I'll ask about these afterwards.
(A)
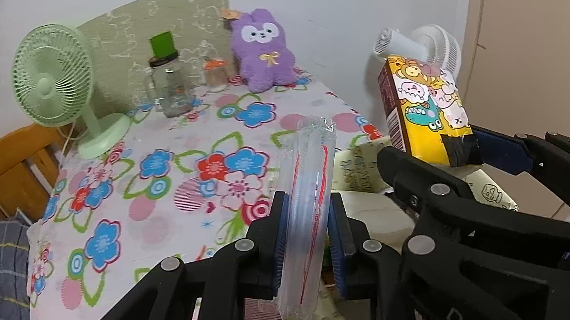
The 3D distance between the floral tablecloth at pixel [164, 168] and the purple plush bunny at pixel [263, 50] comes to 33 cm.
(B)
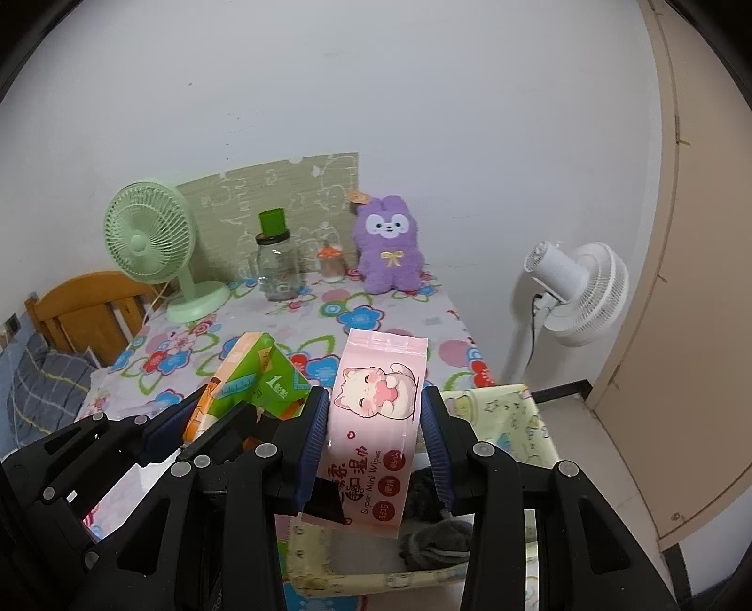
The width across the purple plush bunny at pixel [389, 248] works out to 13 cm.
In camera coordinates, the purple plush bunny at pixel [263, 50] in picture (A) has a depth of 53 cm.
